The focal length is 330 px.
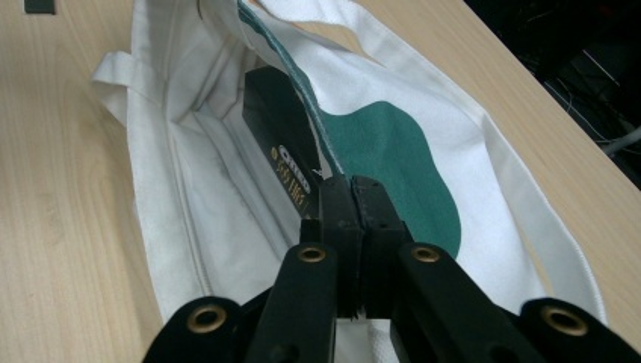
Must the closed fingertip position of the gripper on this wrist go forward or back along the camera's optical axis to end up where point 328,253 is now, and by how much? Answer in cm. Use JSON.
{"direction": "back", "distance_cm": 4.0}

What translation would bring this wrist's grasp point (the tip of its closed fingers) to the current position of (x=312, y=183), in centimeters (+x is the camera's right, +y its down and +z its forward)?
(-1.4, -0.5, 10.1)

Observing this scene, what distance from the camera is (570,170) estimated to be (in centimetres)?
38.1

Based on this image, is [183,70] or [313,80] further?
[183,70]

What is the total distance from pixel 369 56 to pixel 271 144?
205 millimetres

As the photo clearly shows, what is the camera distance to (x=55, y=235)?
207mm

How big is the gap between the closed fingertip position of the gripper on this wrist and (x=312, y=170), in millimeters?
102

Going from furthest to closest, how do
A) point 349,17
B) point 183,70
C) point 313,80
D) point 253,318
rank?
1. point 349,17
2. point 183,70
3. point 313,80
4. point 253,318

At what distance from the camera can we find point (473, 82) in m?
0.415

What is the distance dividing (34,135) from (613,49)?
2.335 metres

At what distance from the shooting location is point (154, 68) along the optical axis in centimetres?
23.8

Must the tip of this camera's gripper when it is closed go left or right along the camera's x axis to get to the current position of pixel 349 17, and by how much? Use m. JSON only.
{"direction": "right", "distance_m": 0.028}

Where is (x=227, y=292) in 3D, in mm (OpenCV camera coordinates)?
(-55, 67, 196)

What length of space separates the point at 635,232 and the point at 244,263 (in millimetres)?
423

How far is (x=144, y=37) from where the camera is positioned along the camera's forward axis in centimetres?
23.6

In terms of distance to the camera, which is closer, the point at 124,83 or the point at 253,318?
the point at 253,318

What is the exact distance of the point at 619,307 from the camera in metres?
0.303

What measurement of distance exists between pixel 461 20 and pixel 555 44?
1.349 metres

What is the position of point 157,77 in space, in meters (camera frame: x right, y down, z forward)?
(-0.119, -0.076, 0.239)

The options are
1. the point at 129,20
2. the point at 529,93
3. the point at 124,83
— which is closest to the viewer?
the point at 124,83

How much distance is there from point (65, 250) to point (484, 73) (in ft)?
1.564

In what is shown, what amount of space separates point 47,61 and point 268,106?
19.3cm

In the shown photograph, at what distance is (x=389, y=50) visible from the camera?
395 mm

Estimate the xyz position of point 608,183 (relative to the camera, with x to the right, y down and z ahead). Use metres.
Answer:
(0.343, 0.003, 0.388)

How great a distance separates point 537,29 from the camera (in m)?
1.634

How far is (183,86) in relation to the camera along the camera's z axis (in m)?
0.250

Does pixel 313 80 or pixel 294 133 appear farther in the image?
pixel 294 133
